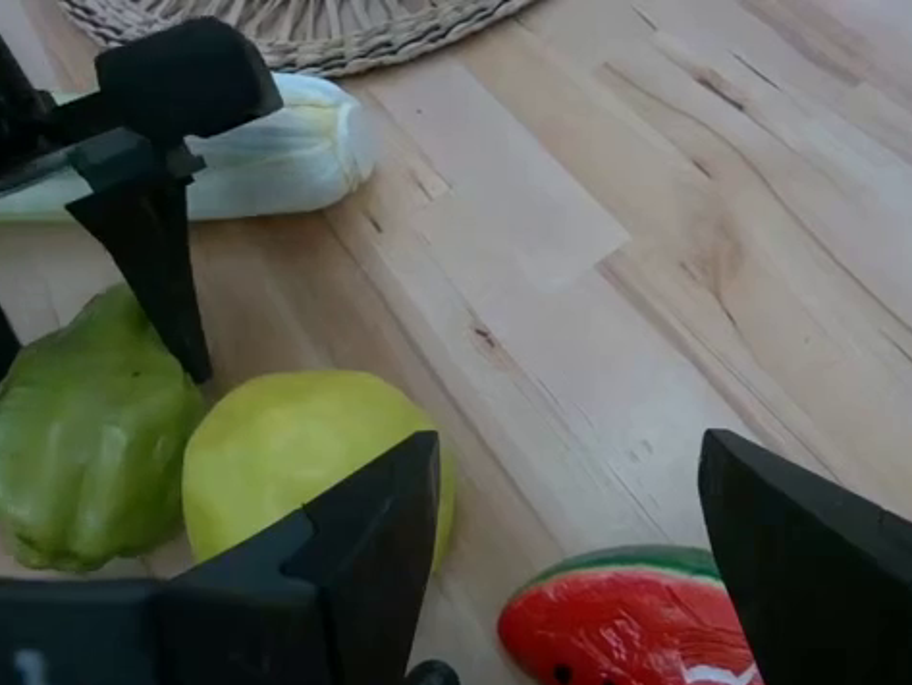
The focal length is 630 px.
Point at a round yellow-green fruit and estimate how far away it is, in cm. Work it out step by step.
Location: (303, 425)
Edges: (184, 497), (382, 381)
Apparent span = √((382 − 184)² + (497 − 381)²) = 229 px
Real span ≈ 5.9 cm
Depth = focal length × real span ÷ apparent span = 630 × 5.9 ÷ 229 = 16.2 cm
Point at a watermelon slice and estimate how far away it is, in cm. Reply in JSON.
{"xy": [619, 626], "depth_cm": 17.2}
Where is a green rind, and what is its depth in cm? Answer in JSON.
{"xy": [689, 562], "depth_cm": 17.0}
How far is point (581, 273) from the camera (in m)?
0.253
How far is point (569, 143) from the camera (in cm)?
28.2
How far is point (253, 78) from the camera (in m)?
0.186
